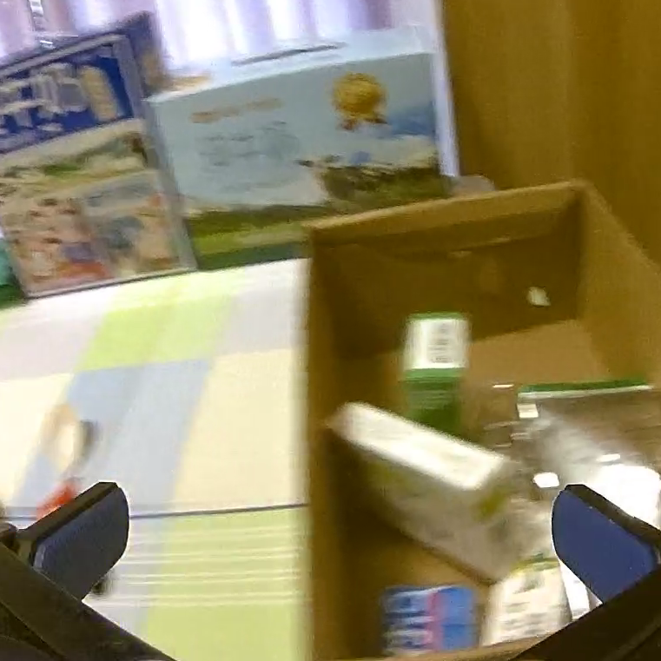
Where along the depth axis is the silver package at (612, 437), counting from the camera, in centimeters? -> 35.3 cm or so.
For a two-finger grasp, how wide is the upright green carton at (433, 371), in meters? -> The upright green carton at (433, 371): about 0.035 m.
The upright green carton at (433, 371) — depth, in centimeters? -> Close to 34.5 cm.
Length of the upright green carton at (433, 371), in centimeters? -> Probably 6.7 cm.
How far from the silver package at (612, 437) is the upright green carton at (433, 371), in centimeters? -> Somewhere around 11.6 cm.
